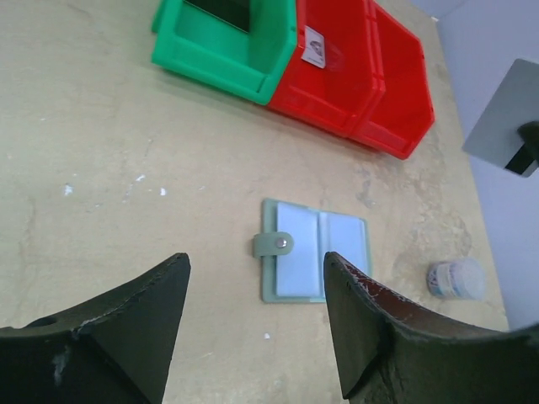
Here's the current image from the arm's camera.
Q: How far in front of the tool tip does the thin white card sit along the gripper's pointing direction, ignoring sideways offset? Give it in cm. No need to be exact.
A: 37
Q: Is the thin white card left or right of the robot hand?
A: right
